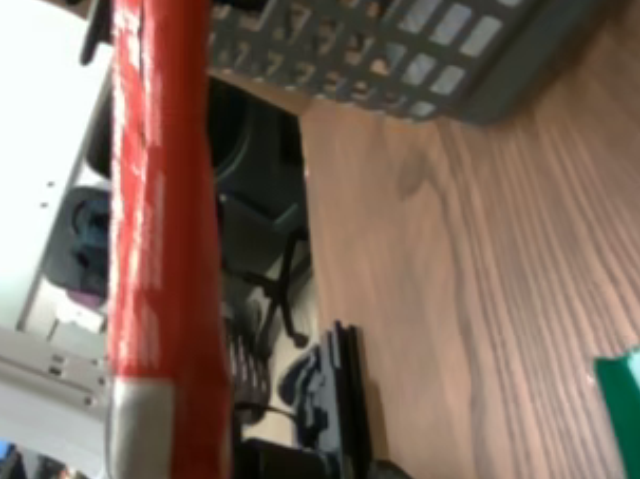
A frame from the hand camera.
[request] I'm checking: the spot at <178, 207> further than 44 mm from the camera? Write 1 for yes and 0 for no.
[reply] 1
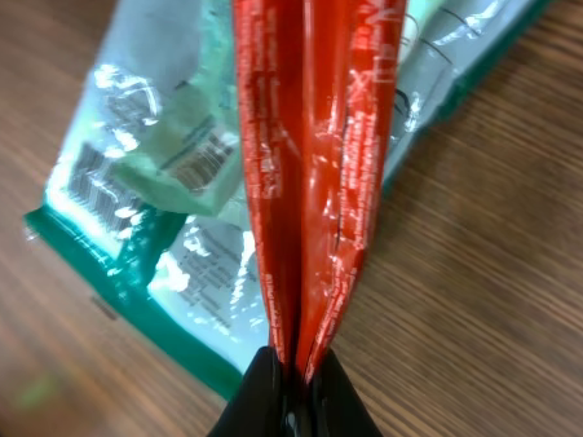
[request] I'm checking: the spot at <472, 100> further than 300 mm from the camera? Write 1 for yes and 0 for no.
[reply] 0
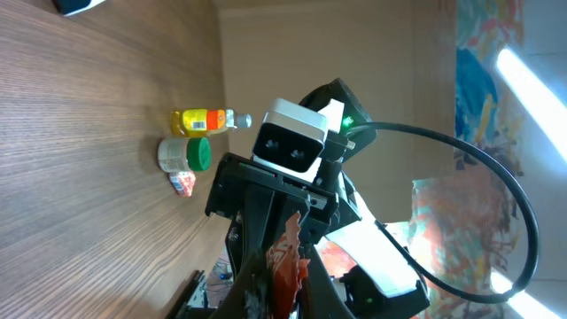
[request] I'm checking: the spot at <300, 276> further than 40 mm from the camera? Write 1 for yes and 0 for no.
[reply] 1
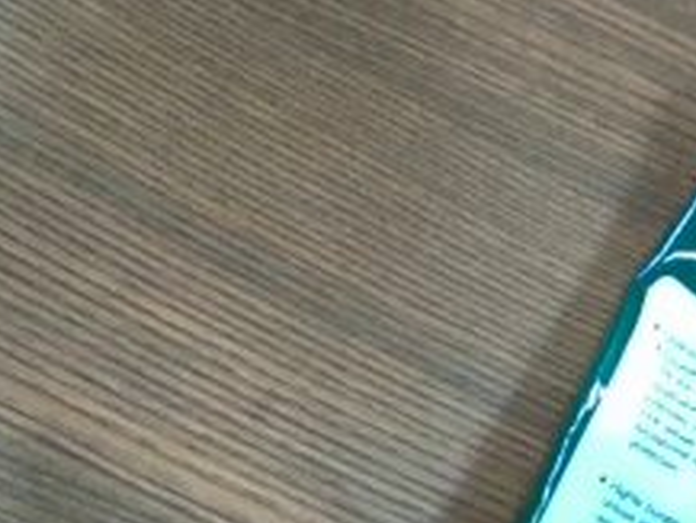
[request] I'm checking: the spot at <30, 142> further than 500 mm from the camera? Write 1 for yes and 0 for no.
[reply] 0
